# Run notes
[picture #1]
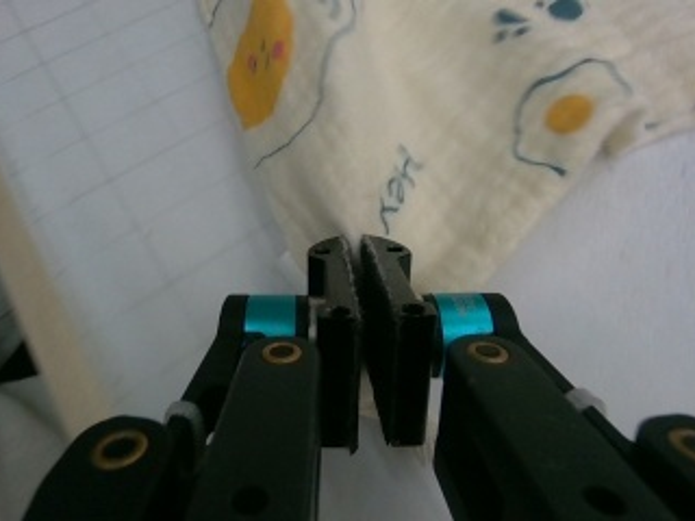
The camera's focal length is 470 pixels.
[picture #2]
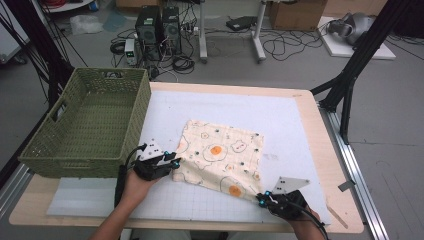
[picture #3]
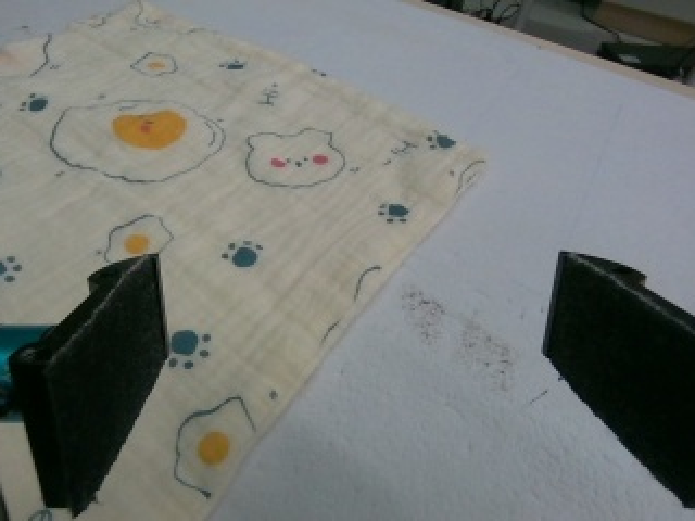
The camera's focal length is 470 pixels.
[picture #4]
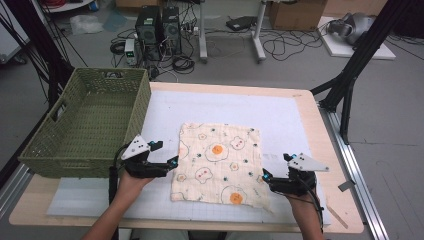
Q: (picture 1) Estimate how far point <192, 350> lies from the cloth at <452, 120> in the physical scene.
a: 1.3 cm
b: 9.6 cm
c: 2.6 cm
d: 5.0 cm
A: b
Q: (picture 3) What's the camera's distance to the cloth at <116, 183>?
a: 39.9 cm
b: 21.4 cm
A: b
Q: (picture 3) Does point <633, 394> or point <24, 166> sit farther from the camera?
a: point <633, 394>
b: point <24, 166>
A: b
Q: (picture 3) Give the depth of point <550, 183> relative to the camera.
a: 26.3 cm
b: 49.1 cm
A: a
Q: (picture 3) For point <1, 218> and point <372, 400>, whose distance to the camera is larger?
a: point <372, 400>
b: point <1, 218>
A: b
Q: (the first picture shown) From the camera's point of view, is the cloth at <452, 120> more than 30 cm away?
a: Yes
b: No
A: b
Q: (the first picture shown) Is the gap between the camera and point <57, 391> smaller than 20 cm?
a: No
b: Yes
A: b
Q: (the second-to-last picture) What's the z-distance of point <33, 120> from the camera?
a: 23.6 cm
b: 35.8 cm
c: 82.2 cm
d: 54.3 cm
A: a
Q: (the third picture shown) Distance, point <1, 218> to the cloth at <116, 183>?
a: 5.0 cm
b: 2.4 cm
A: a
